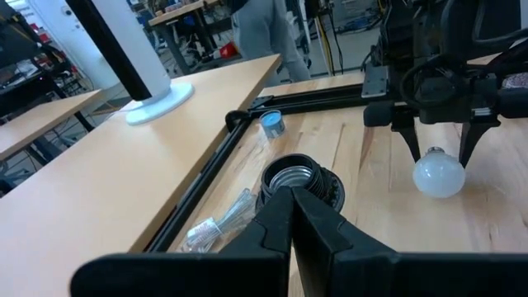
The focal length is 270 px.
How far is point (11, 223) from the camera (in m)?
0.698
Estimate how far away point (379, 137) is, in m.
0.486
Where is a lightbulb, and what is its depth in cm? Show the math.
Pixel: (439, 174)
Edge pixels: (423, 192), (454, 158)
Size in the image = √((454 − 423)² + (192 − 158)²) = 46 px
True size ≈ 5.4 cm
Distance from the camera = focal length × true size ÷ size in the image = 270 × 5.4 ÷ 46 = 31.7 cm
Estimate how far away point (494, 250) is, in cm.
28.1
